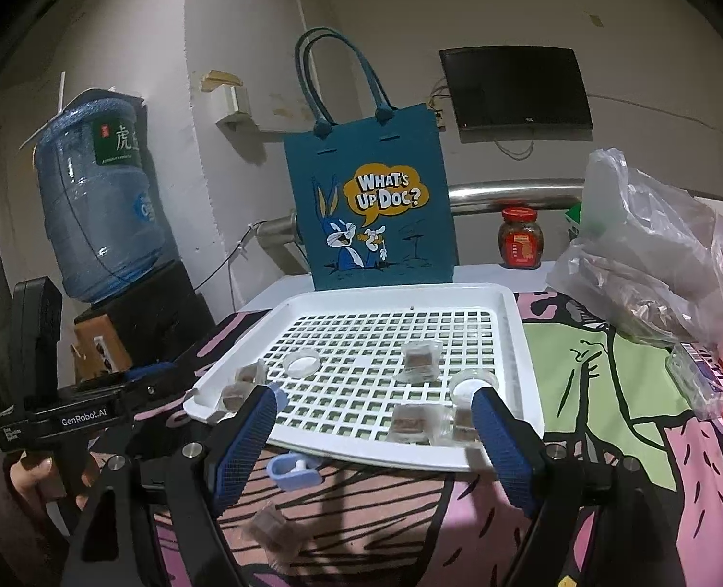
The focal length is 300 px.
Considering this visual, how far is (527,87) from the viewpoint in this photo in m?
1.035

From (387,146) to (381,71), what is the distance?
52.24 inches

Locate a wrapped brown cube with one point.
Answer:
(272, 528)

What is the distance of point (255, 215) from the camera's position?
0.652 m

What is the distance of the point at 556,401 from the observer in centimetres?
19.6

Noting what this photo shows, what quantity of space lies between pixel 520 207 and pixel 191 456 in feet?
1.858

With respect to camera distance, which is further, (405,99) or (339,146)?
(405,99)

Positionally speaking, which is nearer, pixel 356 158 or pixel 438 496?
pixel 438 496

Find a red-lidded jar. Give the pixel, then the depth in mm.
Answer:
(522, 238), 437 mm

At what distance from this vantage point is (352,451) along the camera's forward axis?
0.166 metres

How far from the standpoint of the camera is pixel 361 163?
0.459 m

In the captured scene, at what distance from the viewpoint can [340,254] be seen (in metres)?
0.527

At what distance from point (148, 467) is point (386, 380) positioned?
226 mm

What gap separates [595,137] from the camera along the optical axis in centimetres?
105.5

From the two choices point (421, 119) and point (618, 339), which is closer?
point (618, 339)

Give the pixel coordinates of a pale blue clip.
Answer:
(294, 471)

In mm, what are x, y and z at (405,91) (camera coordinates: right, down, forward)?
(226, -1099, 1316)

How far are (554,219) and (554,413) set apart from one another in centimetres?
147.8

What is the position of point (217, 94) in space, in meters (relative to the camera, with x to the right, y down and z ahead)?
(-0.315, -0.434, 0.475)

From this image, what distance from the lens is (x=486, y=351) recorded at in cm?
26.8
